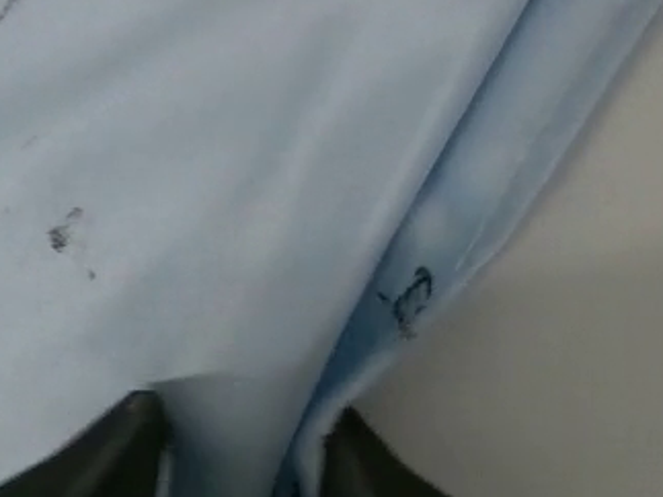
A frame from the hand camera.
The marked blue cloth seen at (21,173) — depth? Answer in cm. ~16.8 cm
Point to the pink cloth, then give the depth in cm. No pink cloth in view, so I can't say.
From this vantage point, how far off is the point at (1,95)? Answer in cm. ~17.1 cm
